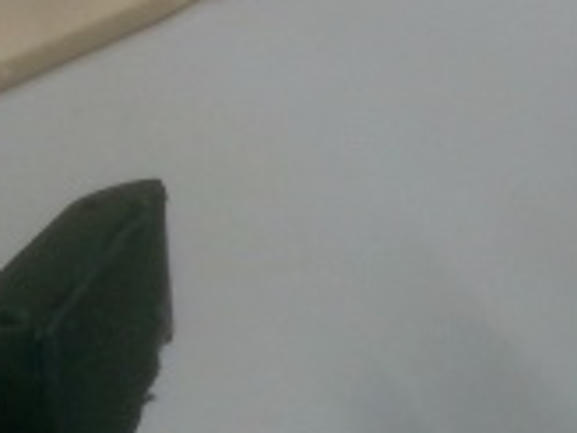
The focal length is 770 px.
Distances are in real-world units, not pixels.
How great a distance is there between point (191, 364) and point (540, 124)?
0.123 meters

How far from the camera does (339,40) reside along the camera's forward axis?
0.865ft

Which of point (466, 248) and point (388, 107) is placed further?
point (388, 107)

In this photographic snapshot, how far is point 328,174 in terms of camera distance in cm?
23.0

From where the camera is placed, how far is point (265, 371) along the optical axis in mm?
197

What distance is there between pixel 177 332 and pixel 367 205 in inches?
2.49

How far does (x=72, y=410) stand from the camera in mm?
73

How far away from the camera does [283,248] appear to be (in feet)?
0.714

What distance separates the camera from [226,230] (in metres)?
0.225

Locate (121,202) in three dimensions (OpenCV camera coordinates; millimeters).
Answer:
(-19, -2, 92)

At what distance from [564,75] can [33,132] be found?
0.176 m

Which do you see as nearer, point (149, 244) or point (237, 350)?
point (149, 244)

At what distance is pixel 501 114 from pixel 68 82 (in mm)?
150

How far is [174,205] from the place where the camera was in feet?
0.767

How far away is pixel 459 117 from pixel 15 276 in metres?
0.179

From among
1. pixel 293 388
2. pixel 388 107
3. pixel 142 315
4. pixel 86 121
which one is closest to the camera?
pixel 142 315

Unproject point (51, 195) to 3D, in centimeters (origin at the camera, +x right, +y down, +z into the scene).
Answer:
(-7.3, -0.7, 24.5)

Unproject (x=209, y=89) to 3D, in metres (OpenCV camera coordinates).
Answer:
(-0.026, -0.043, 0.260)

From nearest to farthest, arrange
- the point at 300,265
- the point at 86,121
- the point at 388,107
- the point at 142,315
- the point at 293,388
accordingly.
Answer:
1. the point at 142,315
2. the point at 293,388
3. the point at 300,265
4. the point at 388,107
5. the point at 86,121

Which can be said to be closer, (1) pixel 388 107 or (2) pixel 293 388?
(2) pixel 293 388

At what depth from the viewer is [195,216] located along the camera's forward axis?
0.230 m

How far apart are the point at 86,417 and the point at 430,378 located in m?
0.126

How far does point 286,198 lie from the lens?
228mm
